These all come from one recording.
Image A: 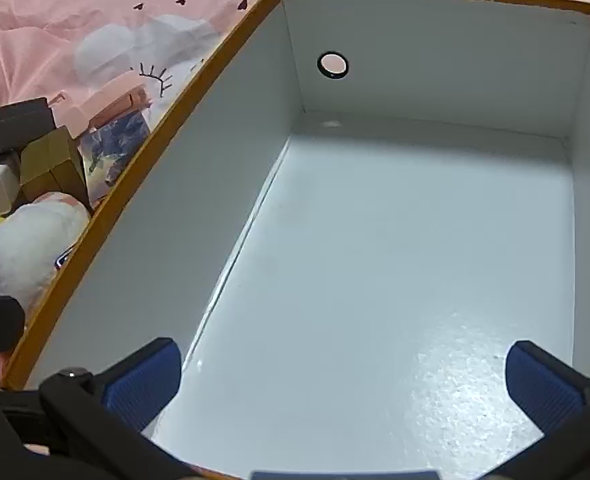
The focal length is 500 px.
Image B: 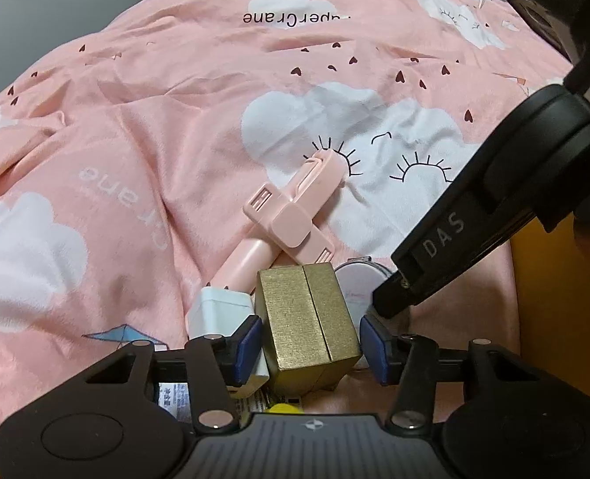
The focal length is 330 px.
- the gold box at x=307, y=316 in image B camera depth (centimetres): 15.4
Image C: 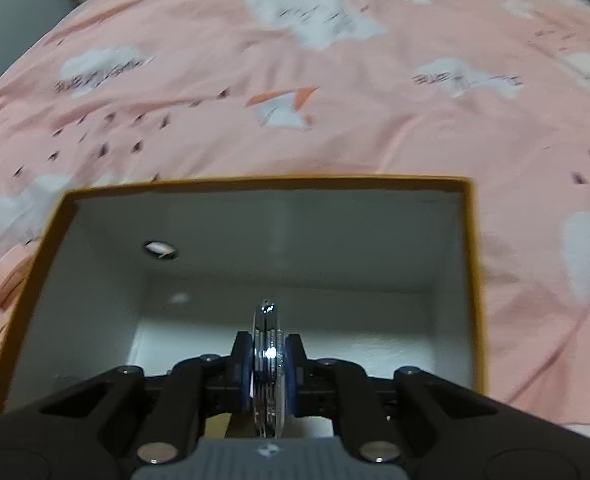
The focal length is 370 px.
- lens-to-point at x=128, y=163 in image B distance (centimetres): 22.4
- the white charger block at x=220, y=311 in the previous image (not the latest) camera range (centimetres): 17.2
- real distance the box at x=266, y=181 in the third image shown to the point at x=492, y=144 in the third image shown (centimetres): 22.3
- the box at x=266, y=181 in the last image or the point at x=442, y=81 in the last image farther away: point at x=442, y=81 in the last image
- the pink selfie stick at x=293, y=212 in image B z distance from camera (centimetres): 22.1
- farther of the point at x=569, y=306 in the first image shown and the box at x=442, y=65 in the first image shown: box at x=442, y=65 in the first image shown
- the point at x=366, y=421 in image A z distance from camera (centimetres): 24.1
